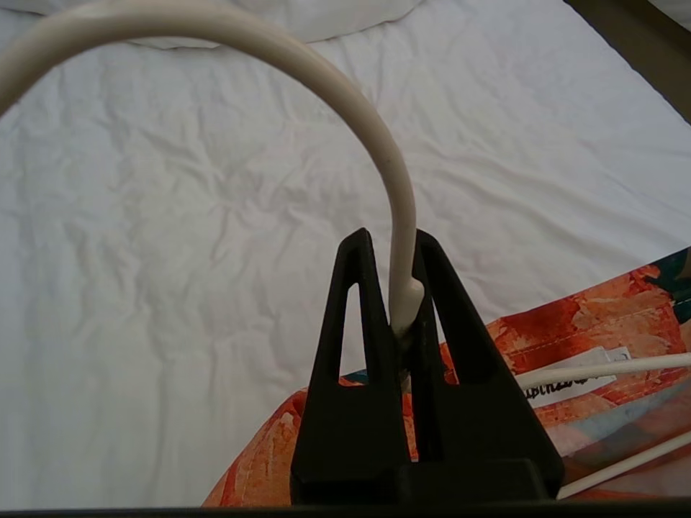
The distance between the lens and point 242,355 is 50 centimeters.
Looking through the camera, point 571,215 is about 59 centimeters away.
The scene depth at point 37,188 is 62 centimeters.
The distance from the camera to point 229,142 is 67 centimeters.
